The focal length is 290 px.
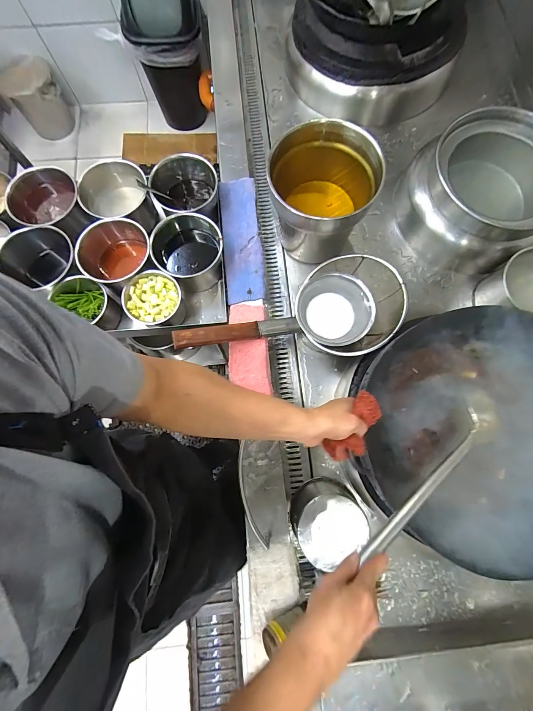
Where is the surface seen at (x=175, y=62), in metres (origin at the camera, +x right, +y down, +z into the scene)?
(-0.439, -1.410, 1.411)

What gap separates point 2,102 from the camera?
146.8 cm

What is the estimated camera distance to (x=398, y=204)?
817 millimetres

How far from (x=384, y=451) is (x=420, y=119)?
1045 millimetres

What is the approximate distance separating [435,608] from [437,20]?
1.520m

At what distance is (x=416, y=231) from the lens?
80.6 centimetres

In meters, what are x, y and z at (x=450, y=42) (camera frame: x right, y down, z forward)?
(0.510, -0.866, 0.812)

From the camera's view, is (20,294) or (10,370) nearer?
(10,370)

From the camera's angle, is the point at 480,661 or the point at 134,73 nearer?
the point at 480,661

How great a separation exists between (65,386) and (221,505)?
52.7cm

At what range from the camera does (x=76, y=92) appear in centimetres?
168.9

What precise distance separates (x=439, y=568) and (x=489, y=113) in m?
1.056

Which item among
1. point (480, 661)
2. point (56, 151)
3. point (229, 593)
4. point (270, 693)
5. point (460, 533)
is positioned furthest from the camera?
point (56, 151)

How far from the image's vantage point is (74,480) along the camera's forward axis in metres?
0.214

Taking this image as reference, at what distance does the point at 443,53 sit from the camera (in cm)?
82.5

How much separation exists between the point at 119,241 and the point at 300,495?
73.6 centimetres

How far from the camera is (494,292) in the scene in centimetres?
70.8

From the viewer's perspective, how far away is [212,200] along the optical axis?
700 millimetres

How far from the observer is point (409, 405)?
0.542 metres

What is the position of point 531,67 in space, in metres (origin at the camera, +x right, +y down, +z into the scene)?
(0.841, -0.913, 0.930)

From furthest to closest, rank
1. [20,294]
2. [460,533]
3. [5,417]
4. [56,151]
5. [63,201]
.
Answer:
[56,151] > [63,201] > [460,533] > [20,294] > [5,417]

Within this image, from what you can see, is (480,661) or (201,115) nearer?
(480,661)

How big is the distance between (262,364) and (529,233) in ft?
2.271
